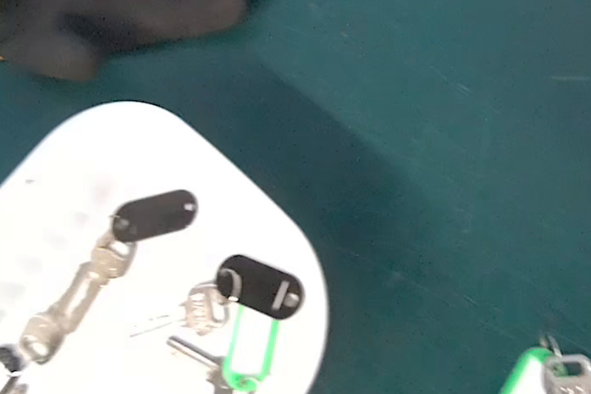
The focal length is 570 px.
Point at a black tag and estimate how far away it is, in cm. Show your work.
Pixel: (151, 216)
Edge pixels: (111, 227), (196, 205)
Span in pixels = √((196 − 111)² + (227 − 205)²) = 88 px
True span ≈ 4.7 cm
Depth = focal length × true span / span in pixels = 570 × 4.7 / 88 = 30.4 cm
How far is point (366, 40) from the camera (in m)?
0.338
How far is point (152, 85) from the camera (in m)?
0.351
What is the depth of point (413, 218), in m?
0.301
